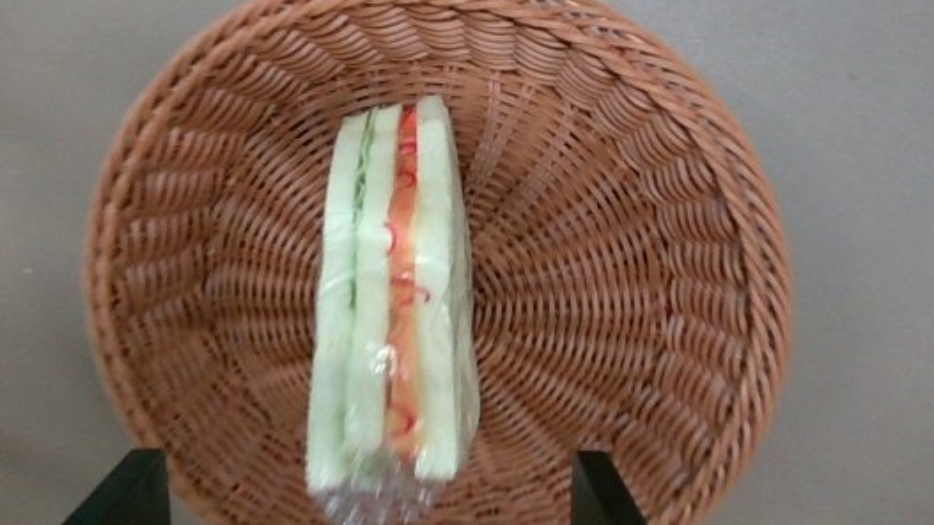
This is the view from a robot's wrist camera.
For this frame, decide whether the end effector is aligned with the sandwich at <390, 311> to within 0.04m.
Yes

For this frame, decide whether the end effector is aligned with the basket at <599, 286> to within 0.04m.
No

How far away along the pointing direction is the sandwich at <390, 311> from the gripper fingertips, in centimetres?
About 7.3cm

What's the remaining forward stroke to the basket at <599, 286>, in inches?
About 5.9in

